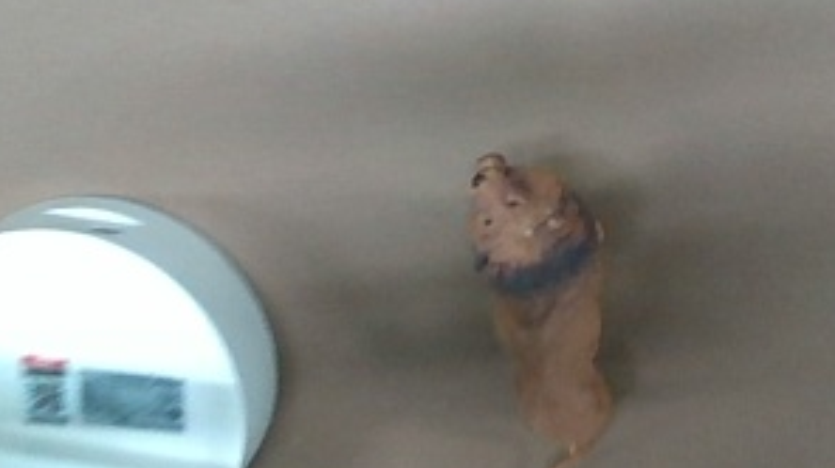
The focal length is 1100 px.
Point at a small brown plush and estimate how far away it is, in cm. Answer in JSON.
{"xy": [534, 235], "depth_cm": 27.2}
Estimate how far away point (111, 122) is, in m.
0.347
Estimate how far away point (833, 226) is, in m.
0.340
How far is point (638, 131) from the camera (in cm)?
33.7
